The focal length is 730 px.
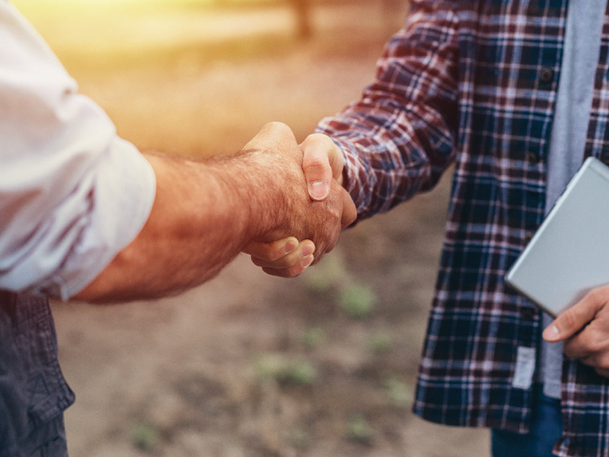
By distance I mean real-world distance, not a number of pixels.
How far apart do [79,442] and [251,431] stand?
948 millimetres

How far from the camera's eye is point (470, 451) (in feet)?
13.8

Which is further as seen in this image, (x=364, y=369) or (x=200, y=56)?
(x=200, y=56)

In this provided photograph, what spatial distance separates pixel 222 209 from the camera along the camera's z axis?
123cm

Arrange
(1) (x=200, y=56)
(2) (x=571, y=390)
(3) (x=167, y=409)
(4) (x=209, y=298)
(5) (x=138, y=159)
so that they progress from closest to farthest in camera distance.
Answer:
(5) (x=138, y=159)
(2) (x=571, y=390)
(3) (x=167, y=409)
(4) (x=209, y=298)
(1) (x=200, y=56)

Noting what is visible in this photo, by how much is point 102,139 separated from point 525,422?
143cm

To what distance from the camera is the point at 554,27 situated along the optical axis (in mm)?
1844

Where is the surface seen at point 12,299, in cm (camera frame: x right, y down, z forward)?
(-47, 11, 116)

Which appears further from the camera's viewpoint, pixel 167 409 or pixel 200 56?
pixel 200 56

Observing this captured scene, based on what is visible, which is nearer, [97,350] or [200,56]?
[97,350]

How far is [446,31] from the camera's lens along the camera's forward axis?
2030 millimetres

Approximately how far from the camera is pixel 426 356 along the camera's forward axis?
6.77 feet

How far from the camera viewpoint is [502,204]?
76.9 inches

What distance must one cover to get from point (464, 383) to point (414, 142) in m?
0.67

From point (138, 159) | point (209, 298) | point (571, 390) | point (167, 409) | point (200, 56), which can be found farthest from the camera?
point (200, 56)

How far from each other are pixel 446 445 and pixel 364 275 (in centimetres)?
223

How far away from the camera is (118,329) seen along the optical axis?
5.27m

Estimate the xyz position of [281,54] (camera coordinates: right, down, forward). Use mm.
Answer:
(-545, -4183, 17325)

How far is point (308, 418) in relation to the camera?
4.28 metres

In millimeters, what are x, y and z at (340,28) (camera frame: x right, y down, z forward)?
(1183, -6520, 23522)

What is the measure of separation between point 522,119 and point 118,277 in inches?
48.0

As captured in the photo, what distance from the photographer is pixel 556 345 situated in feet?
6.43

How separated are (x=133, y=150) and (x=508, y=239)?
3.91 ft
